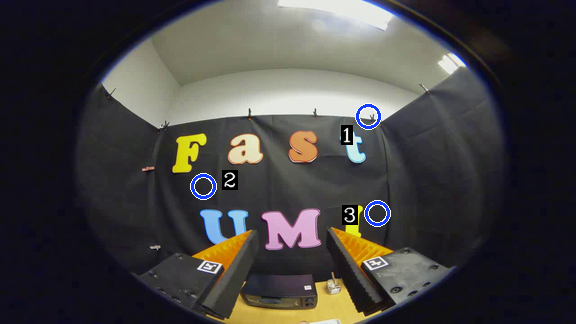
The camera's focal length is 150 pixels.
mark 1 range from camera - 115.4 cm
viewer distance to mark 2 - 80.1 cm
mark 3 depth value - 86.0 cm
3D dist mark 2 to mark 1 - 150.4 cm
